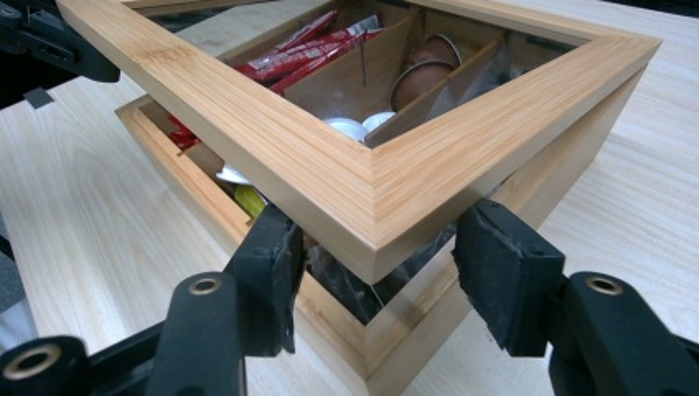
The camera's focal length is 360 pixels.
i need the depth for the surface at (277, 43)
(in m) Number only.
0.275
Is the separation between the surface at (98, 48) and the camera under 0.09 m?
no
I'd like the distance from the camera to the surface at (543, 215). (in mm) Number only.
213
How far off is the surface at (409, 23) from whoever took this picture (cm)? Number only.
26.8
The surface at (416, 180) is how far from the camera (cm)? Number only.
8.4
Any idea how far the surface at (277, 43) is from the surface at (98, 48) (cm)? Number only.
12.9
